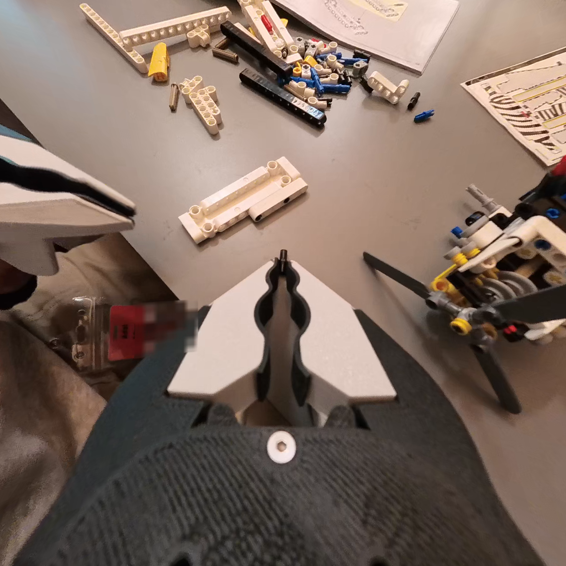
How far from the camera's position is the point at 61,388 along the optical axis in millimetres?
128

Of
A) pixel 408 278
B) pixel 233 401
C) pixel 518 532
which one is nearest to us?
pixel 518 532

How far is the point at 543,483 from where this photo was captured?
0.401ft

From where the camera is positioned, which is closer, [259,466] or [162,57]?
[259,466]

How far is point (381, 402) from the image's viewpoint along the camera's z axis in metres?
0.06

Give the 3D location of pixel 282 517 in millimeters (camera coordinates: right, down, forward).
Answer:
(0, 40, 41)

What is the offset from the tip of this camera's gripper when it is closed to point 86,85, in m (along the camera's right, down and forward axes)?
(-0.167, -0.154, 0.049)

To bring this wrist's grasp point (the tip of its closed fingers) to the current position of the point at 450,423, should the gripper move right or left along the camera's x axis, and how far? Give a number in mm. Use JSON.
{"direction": "right", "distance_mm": 41}

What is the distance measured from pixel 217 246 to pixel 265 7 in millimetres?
235

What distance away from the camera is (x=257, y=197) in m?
0.17

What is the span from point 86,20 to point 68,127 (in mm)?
139

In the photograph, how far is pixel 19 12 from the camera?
22.9cm

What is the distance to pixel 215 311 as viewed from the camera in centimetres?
9.2

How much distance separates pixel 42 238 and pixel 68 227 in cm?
1.3

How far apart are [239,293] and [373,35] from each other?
0.30m

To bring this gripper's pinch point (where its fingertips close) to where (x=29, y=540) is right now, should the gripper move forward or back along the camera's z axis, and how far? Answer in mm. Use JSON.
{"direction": "back", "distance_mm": 111}

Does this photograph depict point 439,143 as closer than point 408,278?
No

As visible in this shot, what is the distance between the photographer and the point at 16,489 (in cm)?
9.8

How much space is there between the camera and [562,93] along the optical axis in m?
0.21

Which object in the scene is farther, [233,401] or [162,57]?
[162,57]

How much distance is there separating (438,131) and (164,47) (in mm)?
247

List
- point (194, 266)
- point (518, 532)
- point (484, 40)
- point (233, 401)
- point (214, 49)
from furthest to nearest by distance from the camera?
point (484, 40) > point (214, 49) > point (194, 266) > point (233, 401) > point (518, 532)

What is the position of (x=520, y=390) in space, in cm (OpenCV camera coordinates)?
(13.6, 6.1, 13.6)

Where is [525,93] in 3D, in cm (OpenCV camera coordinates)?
(21.7, -17.0, 21.3)

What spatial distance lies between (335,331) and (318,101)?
0.20 metres

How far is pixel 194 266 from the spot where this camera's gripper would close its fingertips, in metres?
0.06

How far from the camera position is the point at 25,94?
19.7cm
